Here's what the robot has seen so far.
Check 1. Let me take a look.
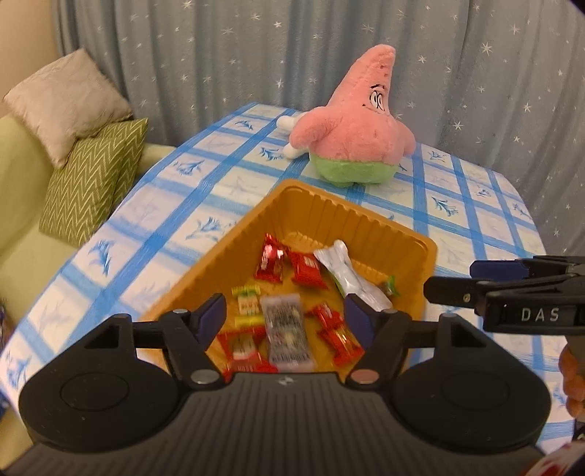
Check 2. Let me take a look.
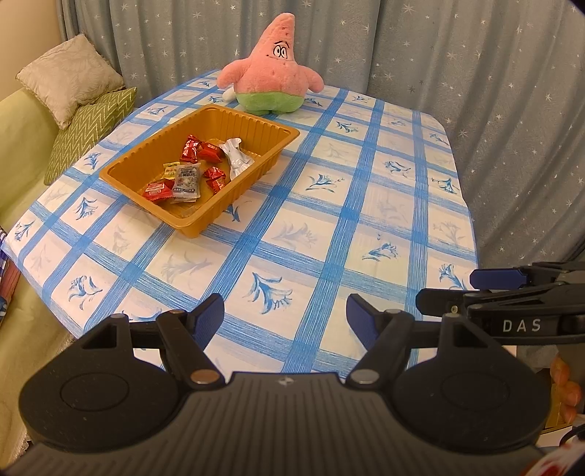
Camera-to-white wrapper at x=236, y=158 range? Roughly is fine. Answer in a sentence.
Seen from the camera, the white wrapper at x=236, y=158 lies at a depth of 44cm.
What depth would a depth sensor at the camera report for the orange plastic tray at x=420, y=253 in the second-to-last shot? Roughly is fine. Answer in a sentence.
The orange plastic tray at x=420, y=253 in the second-to-last shot has a depth from the camera of 29cm.
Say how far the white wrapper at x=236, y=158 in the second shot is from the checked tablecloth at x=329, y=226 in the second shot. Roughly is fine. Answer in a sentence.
distance from the white wrapper at x=236, y=158 in the second shot to the checked tablecloth at x=329, y=226 in the second shot is roughly 20cm
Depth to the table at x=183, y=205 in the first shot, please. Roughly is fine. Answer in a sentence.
Seen from the camera, the table at x=183, y=205 in the first shot lies at a depth of 40cm.
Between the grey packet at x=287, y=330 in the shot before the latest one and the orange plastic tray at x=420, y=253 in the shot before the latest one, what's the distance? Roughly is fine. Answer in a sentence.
The distance of the grey packet at x=287, y=330 in the shot before the latest one from the orange plastic tray at x=420, y=253 in the shot before the latest one is about 18cm.
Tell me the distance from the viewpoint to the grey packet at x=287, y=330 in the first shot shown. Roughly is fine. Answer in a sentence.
The camera is separated from the grey packet at x=287, y=330 in the first shot shown by 25cm.
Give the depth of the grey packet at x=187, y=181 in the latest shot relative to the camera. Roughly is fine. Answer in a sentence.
From the lens, the grey packet at x=187, y=181 in the latest shot is about 40cm away.
